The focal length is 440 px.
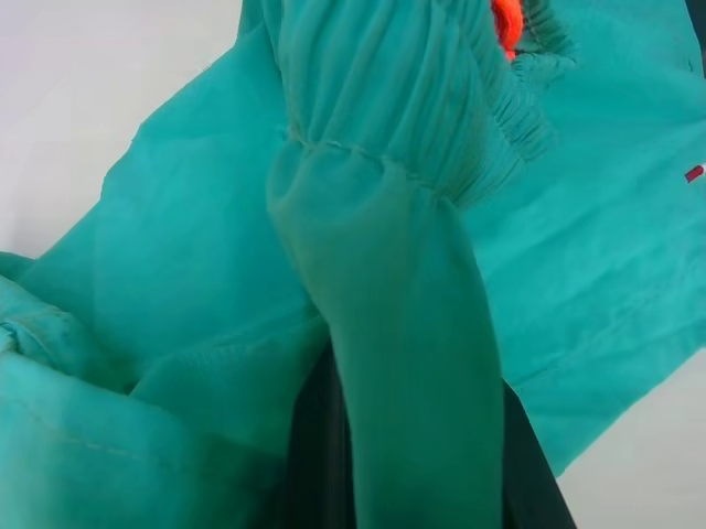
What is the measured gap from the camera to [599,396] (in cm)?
11.1

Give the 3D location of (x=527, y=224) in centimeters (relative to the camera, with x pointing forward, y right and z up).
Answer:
(10.9, 4.4, 1.1)

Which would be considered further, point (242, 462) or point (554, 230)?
point (554, 230)

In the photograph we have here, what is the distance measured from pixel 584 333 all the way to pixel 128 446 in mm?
106

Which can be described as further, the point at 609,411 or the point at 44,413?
the point at 609,411

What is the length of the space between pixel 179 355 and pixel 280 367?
0.02 metres

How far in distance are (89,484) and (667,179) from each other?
5.97 inches

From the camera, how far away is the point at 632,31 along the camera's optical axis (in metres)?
0.13

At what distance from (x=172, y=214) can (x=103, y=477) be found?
5.6 cm

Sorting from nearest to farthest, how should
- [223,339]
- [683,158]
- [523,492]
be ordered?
[523,492] → [223,339] → [683,158]

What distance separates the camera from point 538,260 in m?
0.11

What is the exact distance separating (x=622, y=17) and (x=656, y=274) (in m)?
0.08

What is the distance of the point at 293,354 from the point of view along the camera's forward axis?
83 mm

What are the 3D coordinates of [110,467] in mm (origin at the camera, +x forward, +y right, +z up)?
(67, -38, -32)

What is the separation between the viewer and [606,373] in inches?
4.42

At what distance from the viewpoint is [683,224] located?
11.9cm

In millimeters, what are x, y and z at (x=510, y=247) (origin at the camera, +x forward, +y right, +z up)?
(108, 39, 5)

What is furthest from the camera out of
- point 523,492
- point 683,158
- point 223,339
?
point 683,158

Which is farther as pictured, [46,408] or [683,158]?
[683,158]

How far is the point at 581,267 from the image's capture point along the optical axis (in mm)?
114

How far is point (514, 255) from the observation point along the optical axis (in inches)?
4.26

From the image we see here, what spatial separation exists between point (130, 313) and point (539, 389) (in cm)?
9.9

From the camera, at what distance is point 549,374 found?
0.11 m
